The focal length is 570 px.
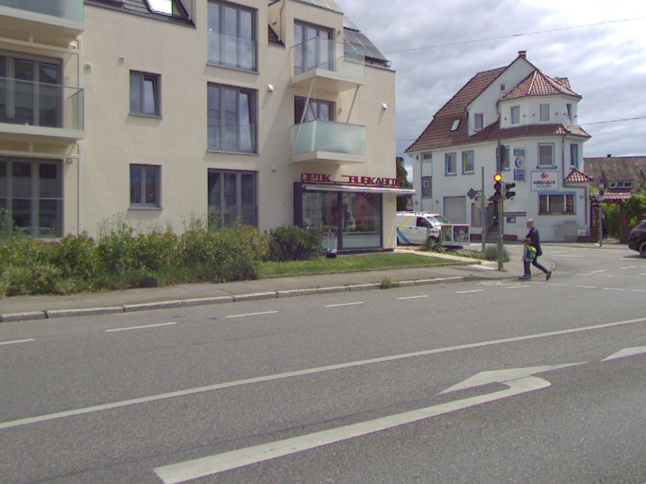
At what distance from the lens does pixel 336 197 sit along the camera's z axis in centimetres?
2217

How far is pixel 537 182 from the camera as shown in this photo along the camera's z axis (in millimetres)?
41632

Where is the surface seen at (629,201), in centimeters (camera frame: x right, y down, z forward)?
(2051, -267, 3949)

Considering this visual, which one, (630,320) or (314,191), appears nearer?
(630,320)

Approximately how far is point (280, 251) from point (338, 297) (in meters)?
7.05

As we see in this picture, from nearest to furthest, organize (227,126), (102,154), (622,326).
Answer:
(622,326) < (102,154) < (227,126)

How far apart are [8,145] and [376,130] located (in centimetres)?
1396

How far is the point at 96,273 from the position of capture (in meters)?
11.8

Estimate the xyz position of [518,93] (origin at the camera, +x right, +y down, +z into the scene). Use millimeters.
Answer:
(14241, -10503, 42020)

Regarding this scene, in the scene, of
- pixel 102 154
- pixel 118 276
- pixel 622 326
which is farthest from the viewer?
pixel 102 154

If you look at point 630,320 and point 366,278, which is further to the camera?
point 366,278

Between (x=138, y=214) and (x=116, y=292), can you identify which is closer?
(x=116, y=292)

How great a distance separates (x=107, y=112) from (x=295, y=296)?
877 cm

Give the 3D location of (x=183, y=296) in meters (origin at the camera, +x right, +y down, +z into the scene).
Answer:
(-2.68, 1.01, 10.80)

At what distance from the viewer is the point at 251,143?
1979 centimetres

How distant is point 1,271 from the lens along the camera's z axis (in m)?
10.5

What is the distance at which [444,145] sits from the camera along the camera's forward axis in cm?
4706

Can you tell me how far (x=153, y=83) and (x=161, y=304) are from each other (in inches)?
370

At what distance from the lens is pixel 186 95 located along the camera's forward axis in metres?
17.9

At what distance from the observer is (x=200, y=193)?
18314 mm

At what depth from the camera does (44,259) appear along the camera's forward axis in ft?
36.6

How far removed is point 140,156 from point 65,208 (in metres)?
2.68

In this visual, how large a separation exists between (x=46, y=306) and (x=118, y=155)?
8.04 meters
